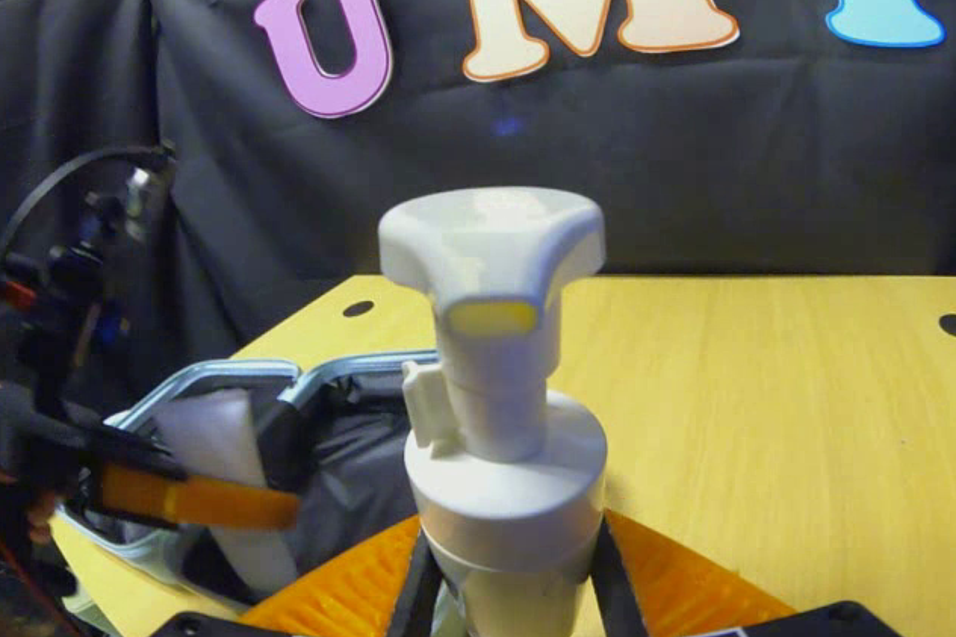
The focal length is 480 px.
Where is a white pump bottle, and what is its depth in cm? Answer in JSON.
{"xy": [484, 245], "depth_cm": 7.3}
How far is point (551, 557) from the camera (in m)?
0.094
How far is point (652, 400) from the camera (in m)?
0.437
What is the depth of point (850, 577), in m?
0.206
